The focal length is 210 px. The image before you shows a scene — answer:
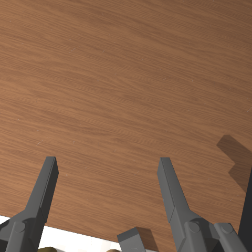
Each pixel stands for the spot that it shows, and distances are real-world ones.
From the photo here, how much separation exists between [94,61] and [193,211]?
1.170ft

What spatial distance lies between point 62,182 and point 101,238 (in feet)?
0.413

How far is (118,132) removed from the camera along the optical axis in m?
0.417

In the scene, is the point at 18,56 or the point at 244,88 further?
the point at 244,88

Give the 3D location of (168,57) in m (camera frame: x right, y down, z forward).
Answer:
(0.088, -0.144, 0.452)

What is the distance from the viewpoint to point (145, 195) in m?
0.411

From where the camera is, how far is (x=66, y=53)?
42.0 cm

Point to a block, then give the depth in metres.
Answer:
[130, 241], 0.362 metres

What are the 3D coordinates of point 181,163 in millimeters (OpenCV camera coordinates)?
(109, 76, 429)

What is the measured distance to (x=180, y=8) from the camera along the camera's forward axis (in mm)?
471

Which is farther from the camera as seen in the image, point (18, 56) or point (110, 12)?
point (110, 12)

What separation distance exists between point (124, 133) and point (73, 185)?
13.9cm

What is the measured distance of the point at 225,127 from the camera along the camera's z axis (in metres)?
0.453

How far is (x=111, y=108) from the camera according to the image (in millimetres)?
421

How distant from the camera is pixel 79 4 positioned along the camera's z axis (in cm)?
43.7

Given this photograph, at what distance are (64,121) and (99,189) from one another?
14.7cm

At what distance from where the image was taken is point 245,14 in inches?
19.38
